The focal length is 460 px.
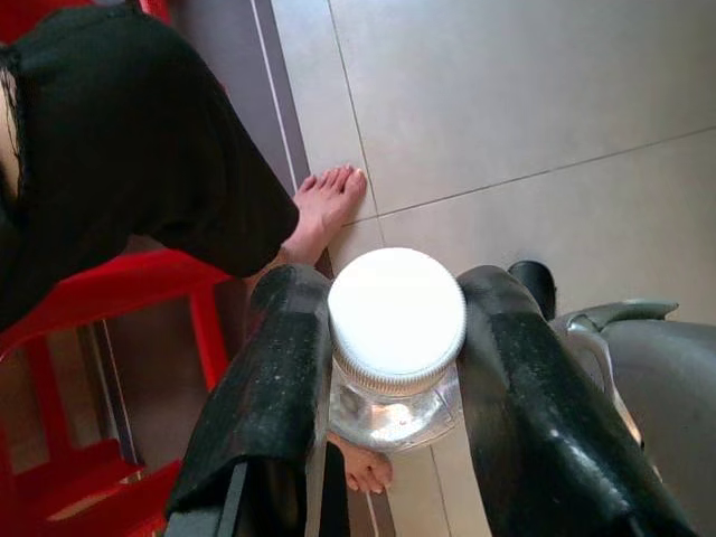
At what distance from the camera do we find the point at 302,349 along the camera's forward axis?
6.6 centimetres

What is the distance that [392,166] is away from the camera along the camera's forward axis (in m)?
0.672

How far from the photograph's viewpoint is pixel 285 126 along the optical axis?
709 mm

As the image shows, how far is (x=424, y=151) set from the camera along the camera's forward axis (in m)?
0.657

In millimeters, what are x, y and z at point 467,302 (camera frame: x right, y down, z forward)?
(20, 7, 86)

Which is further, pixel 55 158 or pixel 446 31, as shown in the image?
pixel 446 31

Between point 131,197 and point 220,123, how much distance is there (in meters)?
0.075

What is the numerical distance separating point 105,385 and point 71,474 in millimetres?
151

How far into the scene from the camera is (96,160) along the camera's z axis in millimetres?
241

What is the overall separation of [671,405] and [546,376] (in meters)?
0.205

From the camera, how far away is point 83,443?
2.609 ft

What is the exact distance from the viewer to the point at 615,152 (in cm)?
60.4

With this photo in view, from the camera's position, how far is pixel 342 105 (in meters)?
0.686

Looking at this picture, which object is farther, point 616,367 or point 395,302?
point 616,367

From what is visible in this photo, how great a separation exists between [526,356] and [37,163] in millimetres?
252

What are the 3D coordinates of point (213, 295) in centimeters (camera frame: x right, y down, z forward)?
(-23.2, 4.5, 69.8)

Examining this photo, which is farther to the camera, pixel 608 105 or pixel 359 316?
pixel 608 105
